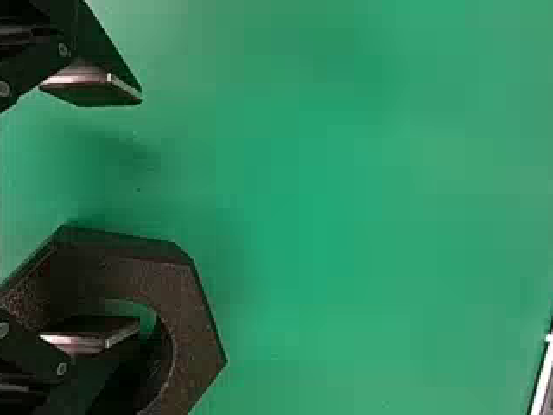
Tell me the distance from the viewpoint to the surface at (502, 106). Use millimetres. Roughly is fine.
302

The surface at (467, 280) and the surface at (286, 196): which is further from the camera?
surface at (467, 280)

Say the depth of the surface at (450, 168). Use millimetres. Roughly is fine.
281

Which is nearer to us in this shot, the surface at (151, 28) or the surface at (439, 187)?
surface at (151, 28)

